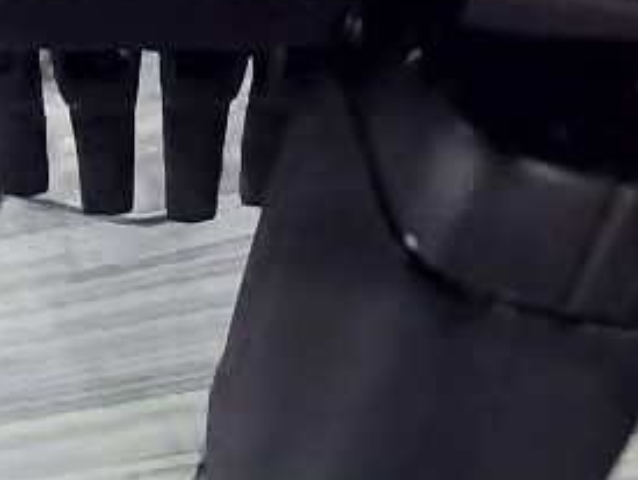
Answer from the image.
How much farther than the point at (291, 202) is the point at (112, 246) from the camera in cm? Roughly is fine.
Approx. 58 cm.
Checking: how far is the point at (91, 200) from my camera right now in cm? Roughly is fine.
Approx. 19 cm.
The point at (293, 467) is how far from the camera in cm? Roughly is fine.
Approx. 7 cm.
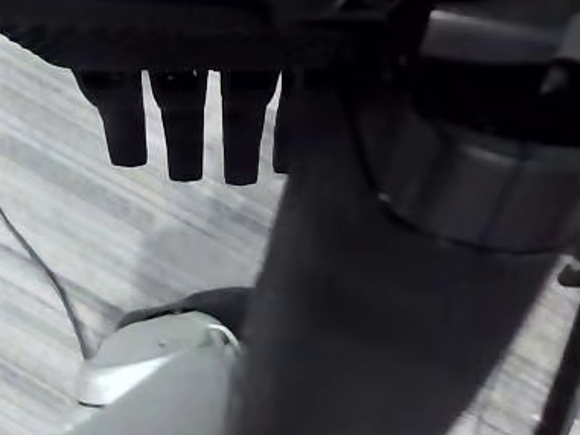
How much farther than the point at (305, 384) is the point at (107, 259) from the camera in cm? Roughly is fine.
Approx. 51 cm.
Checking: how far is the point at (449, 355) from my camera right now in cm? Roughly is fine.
Approx. 8 cm.
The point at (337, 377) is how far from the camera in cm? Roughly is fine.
Approx. 9 cm.
